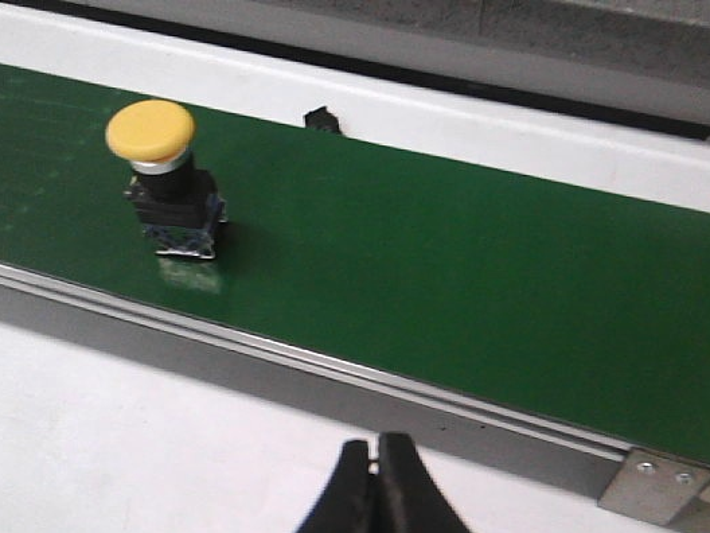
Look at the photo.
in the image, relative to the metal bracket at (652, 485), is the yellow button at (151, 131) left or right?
left

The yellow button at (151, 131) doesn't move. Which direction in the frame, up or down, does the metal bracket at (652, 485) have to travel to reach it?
up

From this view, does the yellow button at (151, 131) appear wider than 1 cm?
yes

